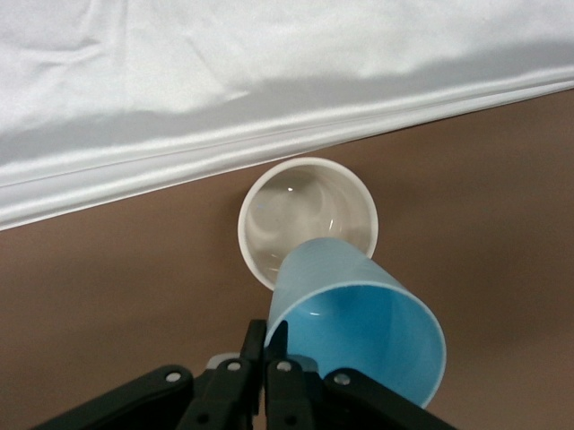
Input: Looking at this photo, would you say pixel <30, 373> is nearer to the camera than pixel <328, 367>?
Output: No
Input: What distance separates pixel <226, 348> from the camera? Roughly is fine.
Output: Looks like 0.31 meters.
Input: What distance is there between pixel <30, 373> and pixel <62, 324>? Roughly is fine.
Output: Best guess: 0.05 meters.
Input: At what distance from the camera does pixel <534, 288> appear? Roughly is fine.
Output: Depth: 0.35 meters.
